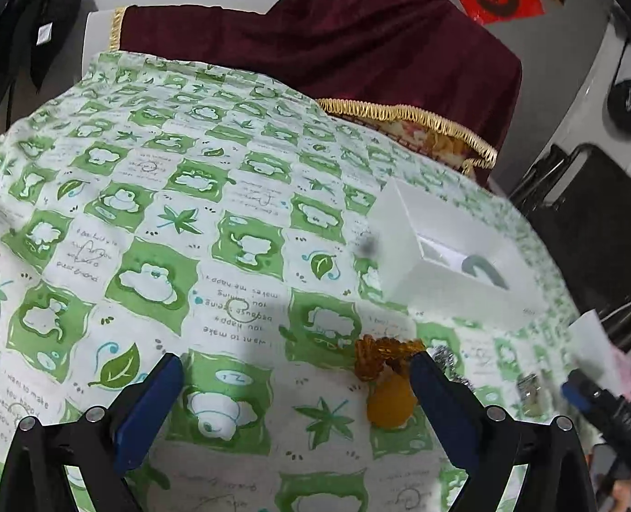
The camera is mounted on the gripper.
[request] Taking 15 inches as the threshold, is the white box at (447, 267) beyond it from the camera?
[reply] No
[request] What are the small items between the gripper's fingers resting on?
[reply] A green-and-white patterned tablecloth
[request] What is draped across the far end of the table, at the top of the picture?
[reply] A dark red cloth with gold fringe
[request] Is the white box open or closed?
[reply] The white box is open at the top.
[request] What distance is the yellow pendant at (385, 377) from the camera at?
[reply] 5 inches
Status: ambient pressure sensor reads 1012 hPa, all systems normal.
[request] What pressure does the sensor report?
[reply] The sensor reports a pressure of 1012 hPa.
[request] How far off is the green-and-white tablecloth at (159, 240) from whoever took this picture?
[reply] 6 inches
